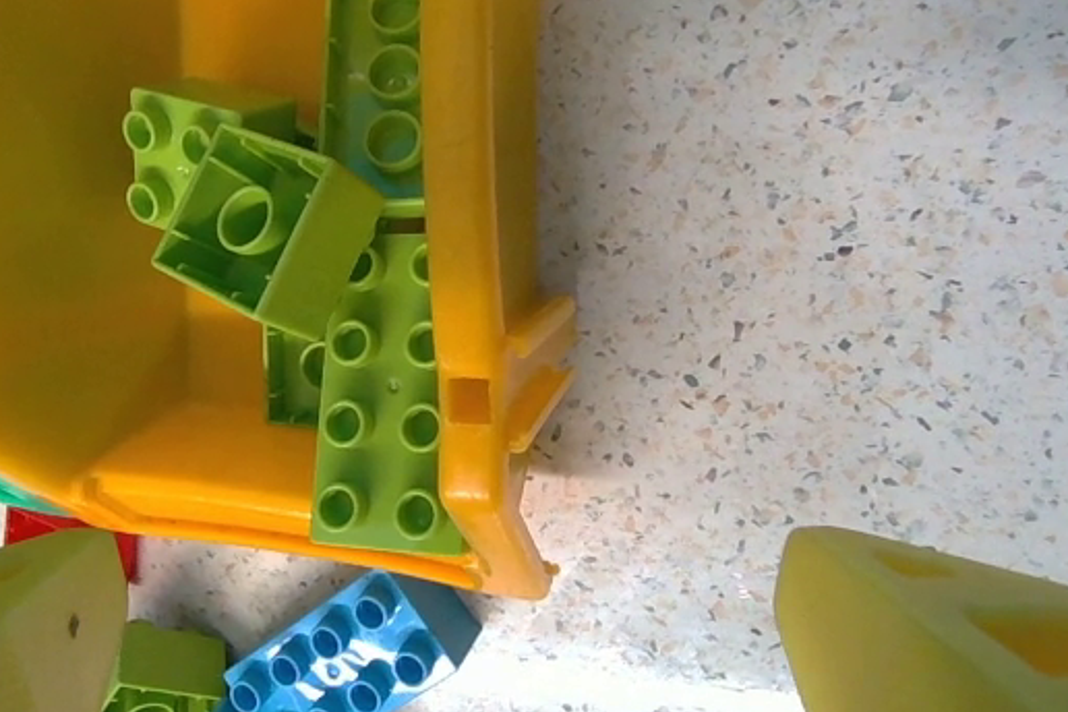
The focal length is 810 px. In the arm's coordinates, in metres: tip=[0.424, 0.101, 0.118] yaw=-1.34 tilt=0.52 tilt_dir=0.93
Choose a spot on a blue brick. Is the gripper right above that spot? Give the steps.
Blue brick: at (340, 665)
Where the gripper would land: (522, 477)
Error right in the image ≈ -0.063 m
Error up in the image ≈ -0.073 m
Image right, in the arm's axes = (cos(yaw), sin(yaw)) = (cos(-1.34), sin(-1.34)) = (0.229, -0.973)
Image up, in the arm's axes = (-sin(yaw), cos(yaw)) = (0.973, 0.229)
Move = error right × image right + error up × image up = -0.063 × (0.229, -0.973) + (-0.073) × (0.973, 0.229) = (-0.085, 0.045) m
Target = tip + move = (0.424, 0.101) + (-0.085, 0.045) = (0.339, 0.146) m
Distance to move = √((-0.085)² + 0.045²) = 0.096 m
Lined up (within 0.02 m)? 0.096 ≥ 0.02, so no
